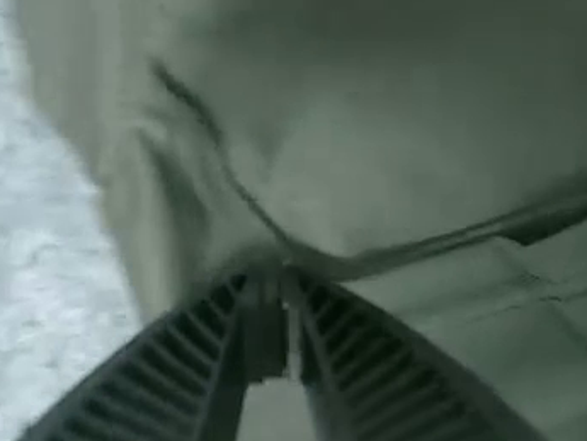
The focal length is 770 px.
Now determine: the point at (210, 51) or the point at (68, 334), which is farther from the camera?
The point at (68, 334)
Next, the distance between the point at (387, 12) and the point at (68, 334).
9.4 cm
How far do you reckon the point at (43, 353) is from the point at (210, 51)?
7.5 cm
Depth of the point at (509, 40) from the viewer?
14.2 cm
